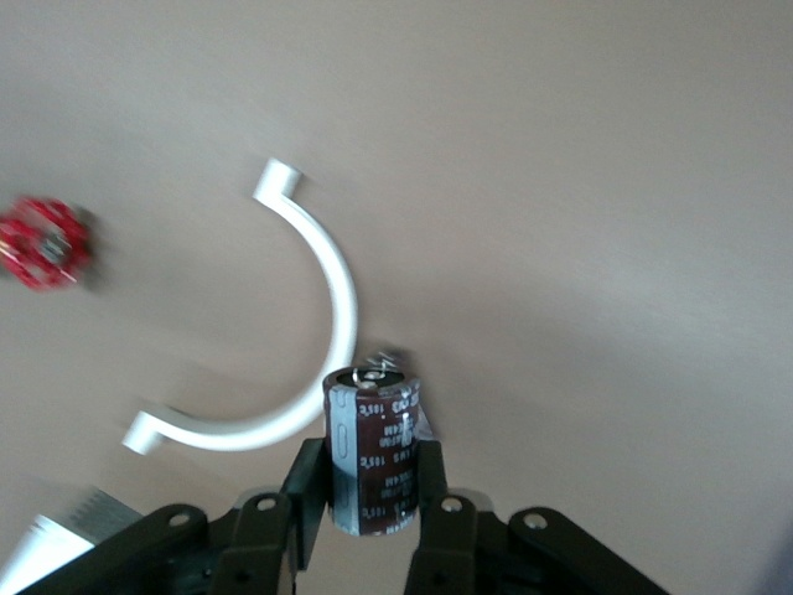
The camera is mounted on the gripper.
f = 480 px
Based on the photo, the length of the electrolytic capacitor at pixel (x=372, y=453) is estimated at 0.05 m.
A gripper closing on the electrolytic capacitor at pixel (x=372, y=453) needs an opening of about 0.03 m.
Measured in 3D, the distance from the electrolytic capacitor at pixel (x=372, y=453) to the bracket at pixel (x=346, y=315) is 0.15 m.
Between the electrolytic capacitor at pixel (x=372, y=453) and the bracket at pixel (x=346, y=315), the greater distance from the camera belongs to the bracket.
